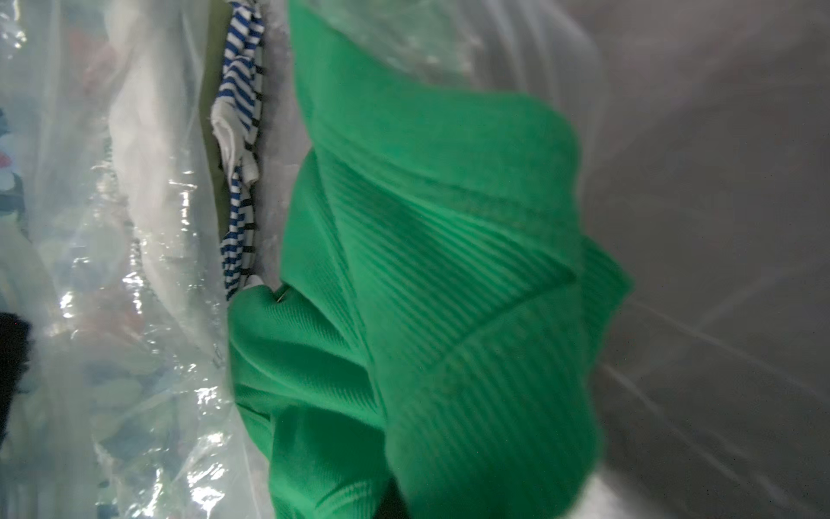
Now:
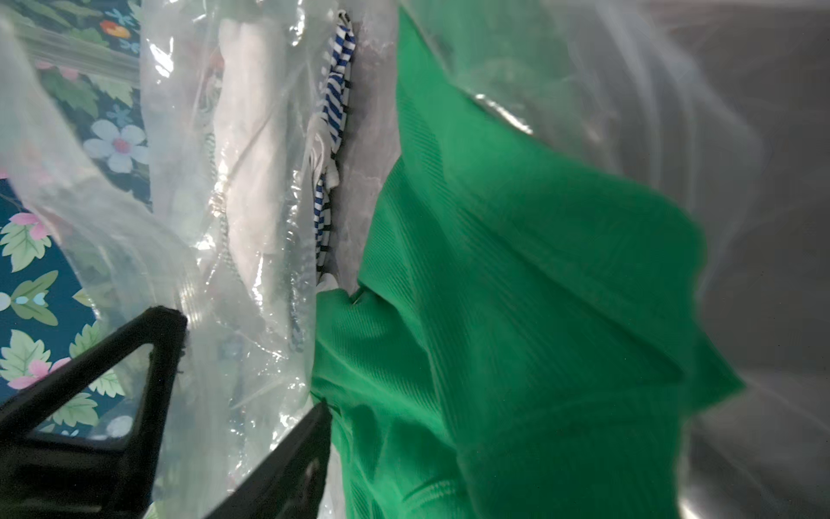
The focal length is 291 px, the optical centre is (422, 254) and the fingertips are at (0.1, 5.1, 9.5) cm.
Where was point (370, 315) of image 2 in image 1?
[293, 313]
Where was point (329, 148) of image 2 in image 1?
[241, 137]
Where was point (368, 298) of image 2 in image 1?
[292, 295]
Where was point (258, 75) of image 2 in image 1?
[145, 53]
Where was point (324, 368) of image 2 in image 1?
[246, 376]
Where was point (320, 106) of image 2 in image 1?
[224, 90]
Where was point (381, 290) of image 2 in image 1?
[299, 284]
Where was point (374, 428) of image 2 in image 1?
[294, 429]
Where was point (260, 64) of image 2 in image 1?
[145, 40]
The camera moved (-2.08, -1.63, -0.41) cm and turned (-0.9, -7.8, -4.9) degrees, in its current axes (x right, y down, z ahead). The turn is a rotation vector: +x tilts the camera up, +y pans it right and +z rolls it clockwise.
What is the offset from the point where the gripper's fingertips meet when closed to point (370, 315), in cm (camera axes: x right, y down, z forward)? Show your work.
Match in image 1: (293, 313)
Lens distortion: small
Corrected for the turn = (293, 313) rotated by (0.9, 7.8, 4.9) degrees = (334, 296)
Parallax in x = 334 − 370 = -36 px
Pixels from centre = 334 − 422 = -88 px
Depth = (focal length × move right − pixels from centre × move ahead) ÷ parallax = (291 × (-2.08) − (-88) × (-0.41)) ÷ (-36) = (-605.28 − 36.08) ÷ (-36) = -641.36 ÷ (-36) = 17.8 cm
Right of the camera ≈ -3.2 cm
Down from the camera ≈ 3.5 cm
From the fingertips = (right, down, depth) − fingertips = (-3.2, 3.5, 17.8) − (0.1, 5.1, 9.5) = (-3.3, -1.6, 8.3) cm
Is that point where the fingertips would close? no
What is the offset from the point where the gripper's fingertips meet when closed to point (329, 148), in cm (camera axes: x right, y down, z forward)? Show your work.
Match in image 1: (241, 137)
Lens distortion: small
Corrected for the turn = (241, 137) rotated by (0.9, 7.8, 4.9) degrees = (301, 127)
Parallax in x = 301 − 329 = -28 px
Pixels from centre = 301 − 422 = -121 px
Depth = (focal length × move right − pixels from centre × move ahead) ÷ parallax = (291 × (-2.08) − (-121) × (-0.41)) ÷ (-28) = (-605.28 − 49.61) ÷ (-28) = -654.89 ÷ (-28) = 23.4 cm
Right of the camera ≈ -7.5 cm
Down from the camera ≈ -8.0 cm
From the fingertips = (right, down, depth) − fingertips = (-7.5, -8.0, 23.4) − (0.1, 5.1, 9.5) = (-7.6, -13.1, 13.9) cm
Is that point where the fingertips would close? no
